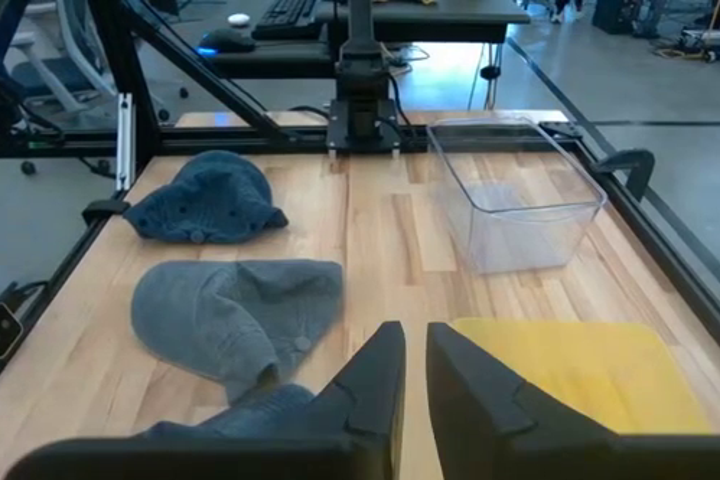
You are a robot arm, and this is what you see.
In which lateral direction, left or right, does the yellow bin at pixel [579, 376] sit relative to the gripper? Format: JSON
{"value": "right"}

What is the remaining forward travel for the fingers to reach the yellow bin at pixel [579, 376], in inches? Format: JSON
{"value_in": 10.7}

